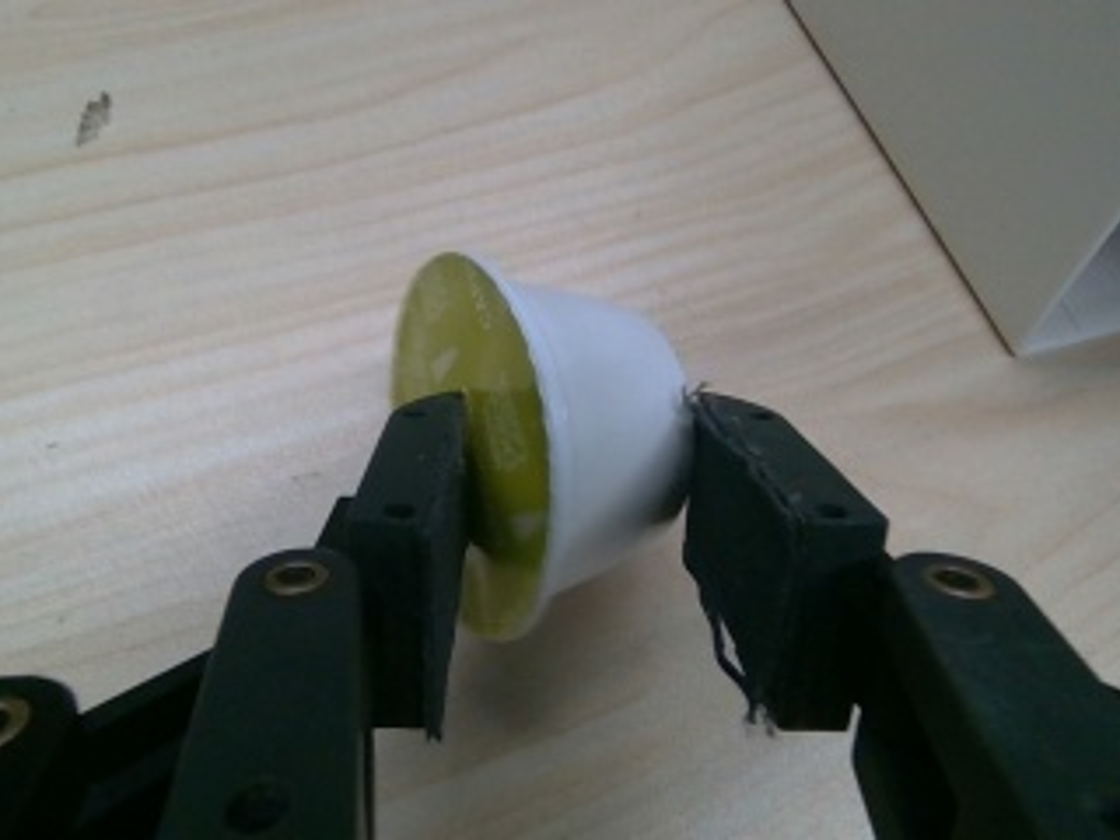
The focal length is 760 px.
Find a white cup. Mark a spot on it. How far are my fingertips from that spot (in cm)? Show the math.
Where the fingertips would meet: at (579, 470), depth ≈ 11.4 cm
White cup: at (621, 456), depth ≈ 9.2 cm
Ahead = object depth − fingertip depth = 9.2 − 11.4 = -2.2 cm
Right of the fingertips ≈ 0.3 cm
Down from the fingertips ≈ -0.3 cm
Straight-line distance = √(ahead² + right² + down²) = √((-2.2)² + 0.3² + (-0.3)²) = 2.2 cm
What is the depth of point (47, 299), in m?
0.14
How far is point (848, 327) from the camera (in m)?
0.15
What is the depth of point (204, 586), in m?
0.12
